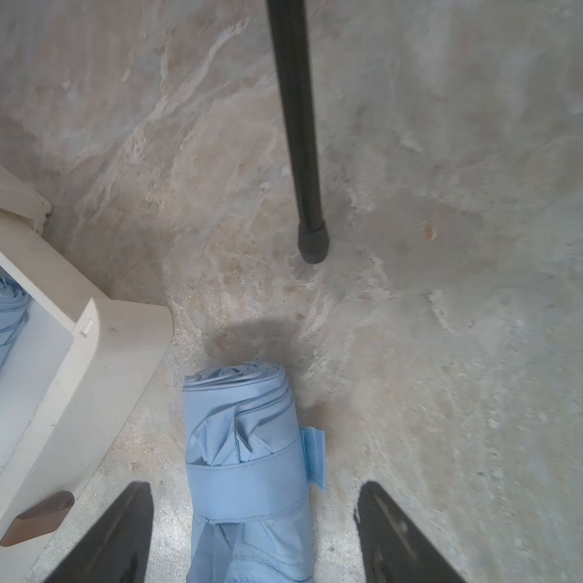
1. what in-plane offset gets the end effector aligned with the brown handle at [40, 521] in the wrist cam view
Answer in a sentence.
Slide 12.8 centimetres to the left and 10.6 centimetres down.
2. How far ahead, along the approach direction, is the brown handle at [40, 521] from the gripper fingers? Tell me briefly.
5.8 centimetres forward.
